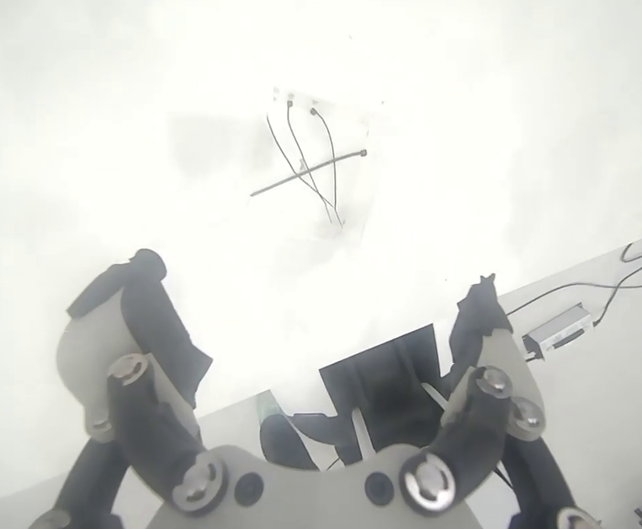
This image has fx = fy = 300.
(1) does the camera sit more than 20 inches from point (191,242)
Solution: no
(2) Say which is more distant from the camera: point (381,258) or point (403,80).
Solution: point (381,258)
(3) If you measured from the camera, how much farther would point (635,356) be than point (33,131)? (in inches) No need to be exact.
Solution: 52 inches
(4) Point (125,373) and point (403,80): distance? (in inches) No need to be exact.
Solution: 10 inches
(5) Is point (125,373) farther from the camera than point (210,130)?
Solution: no
